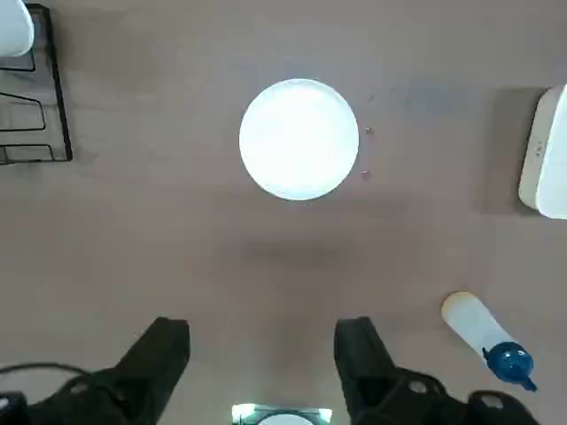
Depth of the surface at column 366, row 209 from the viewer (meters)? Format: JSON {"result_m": 0.576}
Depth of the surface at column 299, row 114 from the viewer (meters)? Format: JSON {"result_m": 0.532}
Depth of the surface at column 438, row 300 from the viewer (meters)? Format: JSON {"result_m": 0.616}
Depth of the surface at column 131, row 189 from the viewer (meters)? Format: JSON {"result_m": 0.575}
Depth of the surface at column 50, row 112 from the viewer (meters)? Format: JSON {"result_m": 0.542}
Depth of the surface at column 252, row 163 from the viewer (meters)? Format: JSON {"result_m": 0.544}
